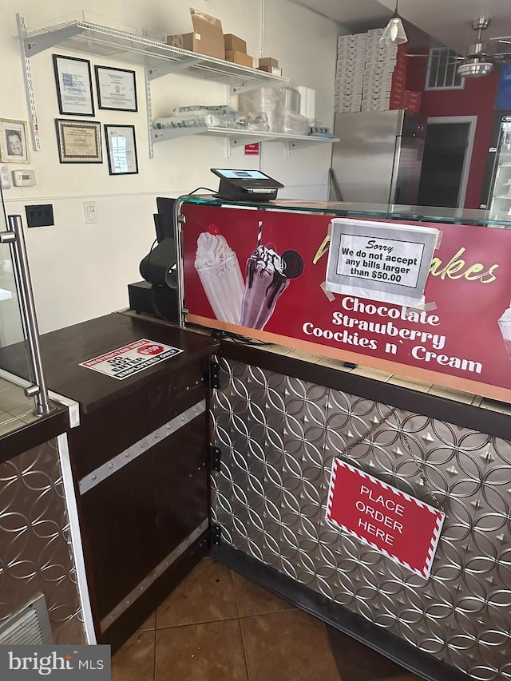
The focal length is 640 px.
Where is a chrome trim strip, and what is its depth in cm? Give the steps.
Position in the image: (76, 538)
Opposite edges: (61, 434), (92, 645)
Apparent size = sqrt((92 - 61)^2 + (645 - 434)^2) = 213 px
Real size: about 65.9 cm
Distance = focal length * real size / apparent size = 640 * 65.9 / 213 = 198.0 cm
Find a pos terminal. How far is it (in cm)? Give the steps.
Position in the image: (246, 185)
Opposite edges: (211, 172), (282, 187)
Apparent size = sqrt((282 - 211)^2 + (187 - 172)^2) = 73 px
Real size: about 26.1 cm
Distance = focal length * real size / apparent size = 640 * 26.1 / 73 = 228.8 cm
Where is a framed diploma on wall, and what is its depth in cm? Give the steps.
Position in the image: (73, 85)
Opposite edges: (67, 57), (81, 115)
Apparent size = sqrt((81 - 67)^2 + (115 - 57)^2) = 60 px
Real size: about 31.7 cm
Distance = focal length * real size / apparent size = 640 * 31.7 / 60 = 338.1 cm
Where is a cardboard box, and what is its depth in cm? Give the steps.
Position in the image: (201, 36)
Opposite edges: (168, 35), (223, 38)
Apparent size = sqrt((223 - 168)^2 + (38 - 35)^2) = 55 px
Real size: about 31.7 cm
Distance = focal length * real size / apparent size = 640 * 31.7 / 55 = 368.9 cm
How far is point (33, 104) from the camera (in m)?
3.18
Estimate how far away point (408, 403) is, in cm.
201.0
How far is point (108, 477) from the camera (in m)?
2.07
